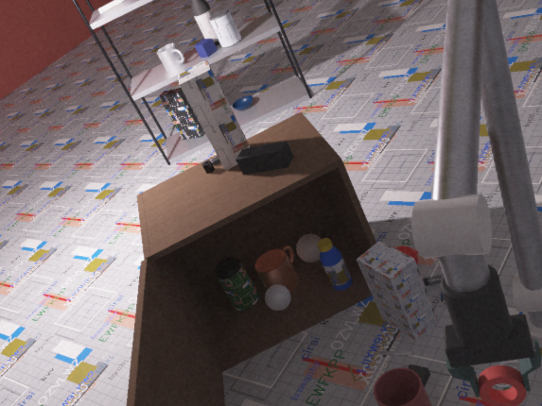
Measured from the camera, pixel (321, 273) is 1.5 metres away.
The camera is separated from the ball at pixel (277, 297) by 1.4 metres.
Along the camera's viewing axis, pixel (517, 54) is 1.9 metres out.
